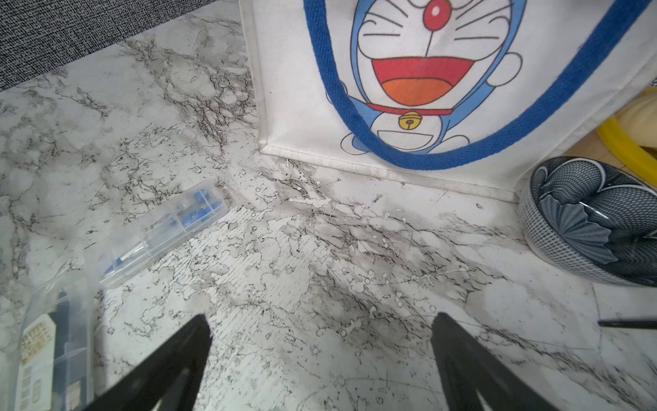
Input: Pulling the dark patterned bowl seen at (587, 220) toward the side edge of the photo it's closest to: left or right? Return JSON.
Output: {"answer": "right"}
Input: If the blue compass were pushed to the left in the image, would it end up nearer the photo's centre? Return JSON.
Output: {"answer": "no"}
